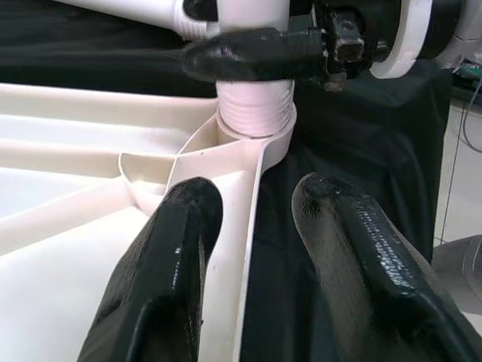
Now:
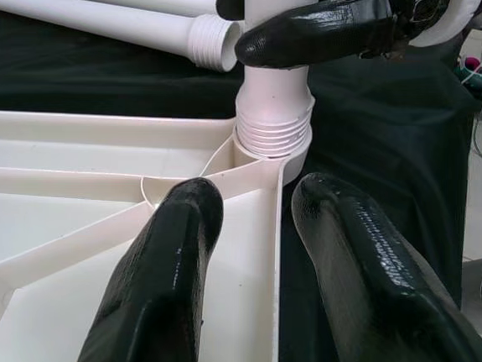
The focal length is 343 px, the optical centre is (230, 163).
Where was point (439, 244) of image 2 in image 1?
[411, 214]
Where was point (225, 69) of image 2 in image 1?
hidden
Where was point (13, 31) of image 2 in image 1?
[1, 4]
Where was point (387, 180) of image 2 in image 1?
[364, 151]
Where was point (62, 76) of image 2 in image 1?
[49, 48]
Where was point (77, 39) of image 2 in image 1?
[65, 13]
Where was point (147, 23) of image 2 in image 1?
out of view
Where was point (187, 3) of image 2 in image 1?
out of view
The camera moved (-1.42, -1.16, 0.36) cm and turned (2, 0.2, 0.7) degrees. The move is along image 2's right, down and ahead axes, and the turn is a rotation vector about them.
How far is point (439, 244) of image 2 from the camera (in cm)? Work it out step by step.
Match in image 1: (411, 214)
Lens distortion: small
Without the rotation = (411, 214) rotated by (-2, -0.2, -0.7) degrees = (411, 224)
Parallax in x = 411 - 439 = -28 px
Pixels from centre = 411 - 230 = 181 px
Depth = (focal length * move right - pixels from centre * move ahead) / parallax = (343 * (-1.42) - 181 * 0.36) / (-28) = (-487.06 - 65.16) / (-28) = -552.22 / (-28) = 19.7 cm
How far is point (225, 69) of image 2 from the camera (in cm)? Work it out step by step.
Match in image 1: hidden, so can't triangulate
Depth by eye ~ 27.9 cm
